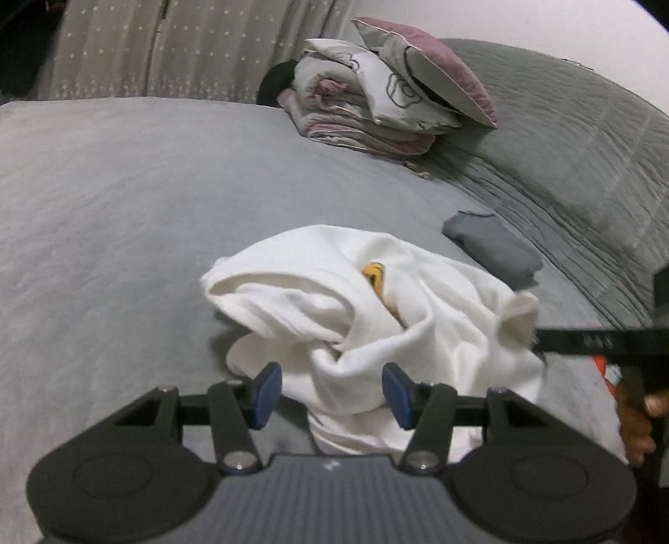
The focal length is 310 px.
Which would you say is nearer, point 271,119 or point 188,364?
point 188,364

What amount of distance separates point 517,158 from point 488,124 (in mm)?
172

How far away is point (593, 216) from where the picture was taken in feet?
1.845

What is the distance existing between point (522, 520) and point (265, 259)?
0.624ft

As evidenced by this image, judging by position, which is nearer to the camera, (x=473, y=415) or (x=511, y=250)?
(x=473, y=415)

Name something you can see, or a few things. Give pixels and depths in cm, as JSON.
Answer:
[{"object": "grey bed", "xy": [126, 201], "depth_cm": 33.3}, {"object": "folded grey garment", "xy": [494, 251], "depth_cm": 50.7}, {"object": "pillow", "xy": [376, 105], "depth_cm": 79.8}, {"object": "crumpled white garment", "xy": [368, 310], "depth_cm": 17.3}]

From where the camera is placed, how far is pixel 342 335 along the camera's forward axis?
6.94 inches

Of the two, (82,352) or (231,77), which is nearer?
(82,352)

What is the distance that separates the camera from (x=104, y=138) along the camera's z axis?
497 mm

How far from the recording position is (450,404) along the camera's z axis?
0.087 meters

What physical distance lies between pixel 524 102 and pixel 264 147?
0.842m

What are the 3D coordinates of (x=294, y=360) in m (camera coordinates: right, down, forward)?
(-0.022, 0.039, 0.186)

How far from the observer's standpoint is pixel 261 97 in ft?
5.110

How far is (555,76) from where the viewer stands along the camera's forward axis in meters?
0.625

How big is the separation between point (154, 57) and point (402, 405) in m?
2.469

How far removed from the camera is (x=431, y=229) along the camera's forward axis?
57.7 cm

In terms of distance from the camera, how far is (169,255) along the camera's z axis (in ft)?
0.933

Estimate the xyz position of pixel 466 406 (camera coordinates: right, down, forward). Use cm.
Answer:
(4.4, 3.6, 9.2)
